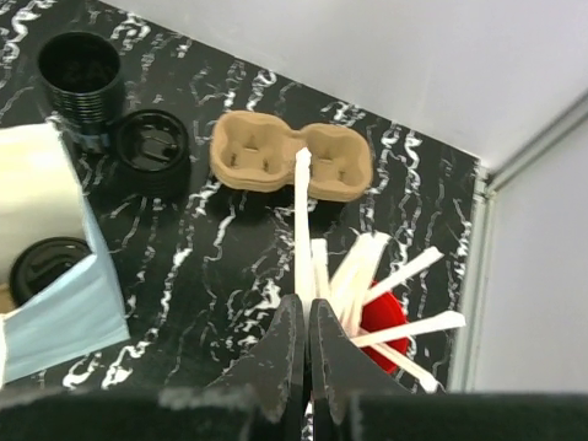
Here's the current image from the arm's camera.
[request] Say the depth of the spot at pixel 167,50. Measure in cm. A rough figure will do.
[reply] 75 cm.
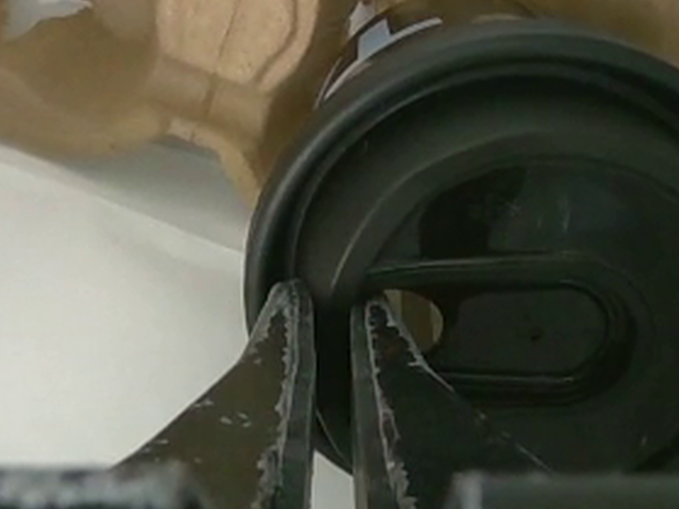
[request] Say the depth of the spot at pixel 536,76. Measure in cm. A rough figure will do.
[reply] 15 cm.
